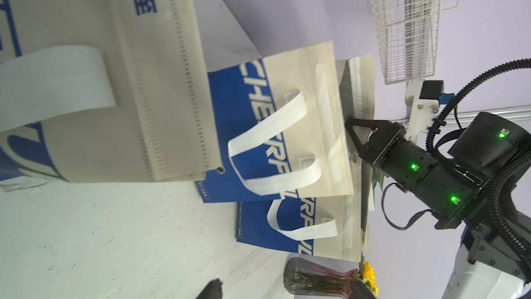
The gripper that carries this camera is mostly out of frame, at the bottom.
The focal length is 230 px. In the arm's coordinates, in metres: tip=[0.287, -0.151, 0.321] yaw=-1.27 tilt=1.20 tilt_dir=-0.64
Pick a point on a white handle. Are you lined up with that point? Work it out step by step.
White handle: at (284, 182)
Going straight down, the gripper lands at: (18, 237)
Error right in the picture ≈ 0.165 m
Error up in the picture ≈ 0.052 m
Picture right, in the arm's axes = (cos(yaw), sin(yaw)) = (cos(-1.27), sin(-1.27)) = (0.296, -0.955)
Picture up, in the arm's axes = (-sin(yaw), cos(yaw)) = (0.955, 0.296)
Move = error right × picture right + error up × picture up = 0.165 × (0.296, -0.955) + 0.052 × (0.955, 0.296) = (0.099, -0.142) m
Target = tip + move = (0.287, -0.151) + (0.099, -0.142) = (0.386, -0.293) m
Distance to move = √(0.099² + (-0.142)²) = 0.173 m
Lined up (within 0.02 m)? 0.173 ≥ 0.02, so no
